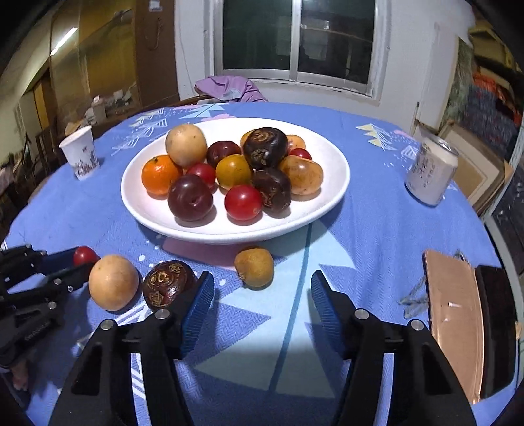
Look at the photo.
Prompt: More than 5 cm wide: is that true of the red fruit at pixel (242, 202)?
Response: no

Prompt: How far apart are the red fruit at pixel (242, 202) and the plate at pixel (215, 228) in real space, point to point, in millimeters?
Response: ~34 mm

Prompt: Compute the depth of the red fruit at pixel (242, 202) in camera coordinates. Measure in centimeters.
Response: ~16.2 cm

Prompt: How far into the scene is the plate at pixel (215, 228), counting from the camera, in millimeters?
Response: ~170 mm

